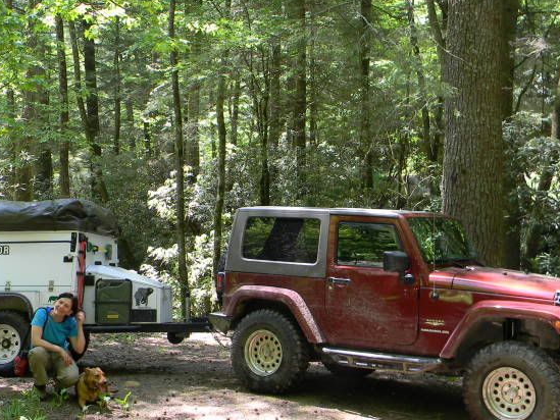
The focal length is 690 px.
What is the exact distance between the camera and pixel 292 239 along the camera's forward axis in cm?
806

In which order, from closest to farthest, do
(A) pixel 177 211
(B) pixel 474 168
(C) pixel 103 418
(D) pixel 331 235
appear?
(C) pixel 103 418
(D) pixel 331 235
(B) pixel 474 168
(A) pixel 177 211

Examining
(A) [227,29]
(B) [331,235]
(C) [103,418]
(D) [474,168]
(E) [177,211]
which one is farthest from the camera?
(E) [177,211]

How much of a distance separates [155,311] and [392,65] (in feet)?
19.6

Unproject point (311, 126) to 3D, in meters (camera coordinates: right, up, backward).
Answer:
(0.86, 2.27, -18.82)

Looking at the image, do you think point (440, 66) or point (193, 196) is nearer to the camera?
point (440, 66)

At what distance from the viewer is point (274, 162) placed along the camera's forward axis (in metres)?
17.5

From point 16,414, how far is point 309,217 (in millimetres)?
3695

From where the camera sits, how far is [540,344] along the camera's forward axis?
21.5ft

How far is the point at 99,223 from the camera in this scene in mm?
9420

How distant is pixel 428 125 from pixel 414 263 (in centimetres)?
981

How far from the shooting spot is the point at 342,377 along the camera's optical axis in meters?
8.91

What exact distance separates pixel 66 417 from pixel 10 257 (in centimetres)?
328

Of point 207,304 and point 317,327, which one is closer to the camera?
point 317,327

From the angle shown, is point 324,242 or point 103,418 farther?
point 324,242

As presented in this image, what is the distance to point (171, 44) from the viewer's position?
10.9m

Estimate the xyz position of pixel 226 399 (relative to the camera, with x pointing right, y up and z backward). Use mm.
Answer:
(-587, -2092, -7629)

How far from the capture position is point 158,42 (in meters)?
11.0

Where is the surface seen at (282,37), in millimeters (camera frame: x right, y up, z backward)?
(44, 3769, -14995)

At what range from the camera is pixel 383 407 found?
25.0 feet

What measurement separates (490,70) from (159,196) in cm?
1130

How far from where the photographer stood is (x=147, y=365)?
986 cm

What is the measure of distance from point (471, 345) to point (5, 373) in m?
5.80
